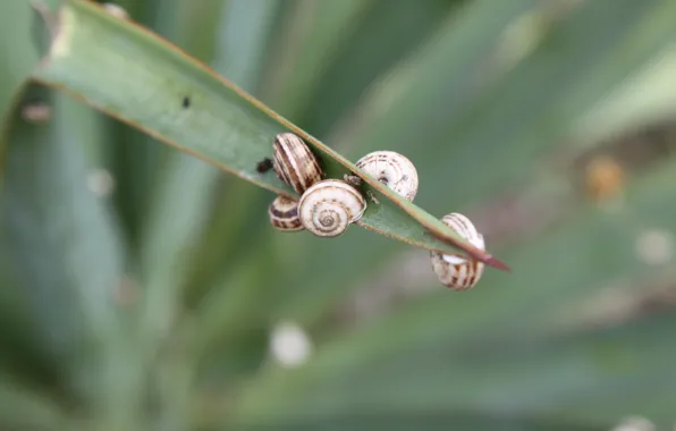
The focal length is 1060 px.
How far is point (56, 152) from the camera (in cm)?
27.7
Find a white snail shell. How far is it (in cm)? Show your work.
Position in the image: (456, 262)
Edges: (456, 289), (462, 214)
Apparent span = √((462 - 456)² + (289 - 214)²) = 75 px
Physical span ≈ 1.5 cm
Depth = focal length · physical span / apparent span = 1060 · 1.5 / 75 = 21.2 cm
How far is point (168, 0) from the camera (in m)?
0.31
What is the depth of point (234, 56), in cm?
30.4
